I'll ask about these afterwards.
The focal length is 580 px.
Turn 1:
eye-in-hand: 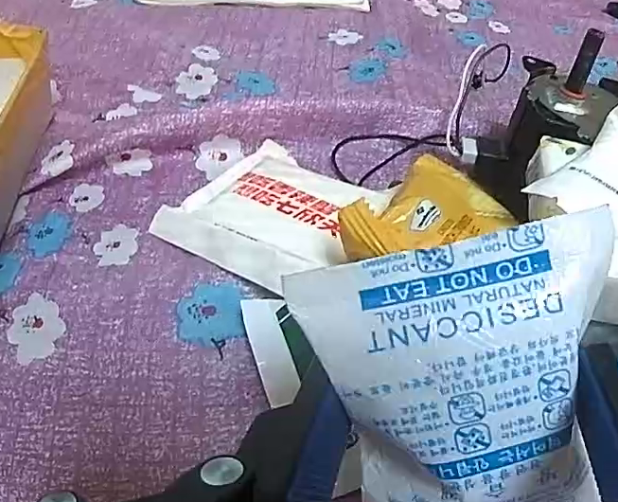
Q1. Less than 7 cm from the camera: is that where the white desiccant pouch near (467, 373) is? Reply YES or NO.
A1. NO

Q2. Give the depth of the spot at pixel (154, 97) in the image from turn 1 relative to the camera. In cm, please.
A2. 27.5 cm

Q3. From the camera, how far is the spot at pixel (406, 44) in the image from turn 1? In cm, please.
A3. 35.6 cm

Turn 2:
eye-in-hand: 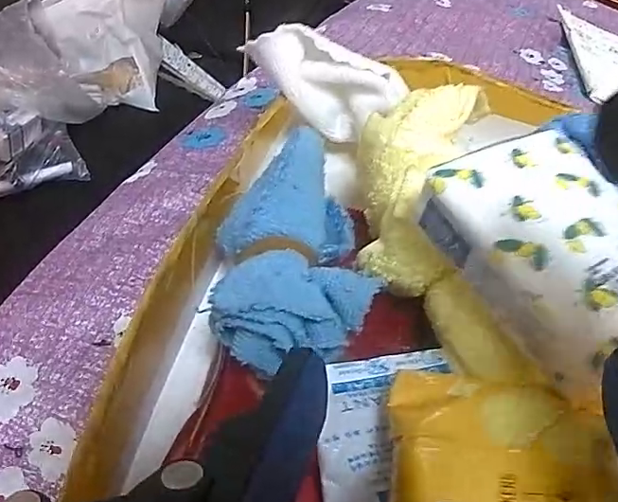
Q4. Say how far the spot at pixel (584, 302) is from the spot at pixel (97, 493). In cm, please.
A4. 13.4 cm

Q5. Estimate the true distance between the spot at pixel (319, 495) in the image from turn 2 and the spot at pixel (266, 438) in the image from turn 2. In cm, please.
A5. 5.6 cm

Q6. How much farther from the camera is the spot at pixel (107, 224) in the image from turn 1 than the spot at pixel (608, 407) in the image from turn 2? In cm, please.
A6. 12.2 cm

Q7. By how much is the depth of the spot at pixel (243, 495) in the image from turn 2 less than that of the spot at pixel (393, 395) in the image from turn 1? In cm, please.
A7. 2.6 cm

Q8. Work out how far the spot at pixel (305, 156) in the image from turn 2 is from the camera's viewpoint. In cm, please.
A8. 19.1 cm

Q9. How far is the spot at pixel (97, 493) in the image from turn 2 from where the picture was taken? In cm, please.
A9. 13.8 cm

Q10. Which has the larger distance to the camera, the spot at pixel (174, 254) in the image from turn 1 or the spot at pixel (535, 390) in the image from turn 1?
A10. the spot at pixel (174, 254) in the image from turn 1

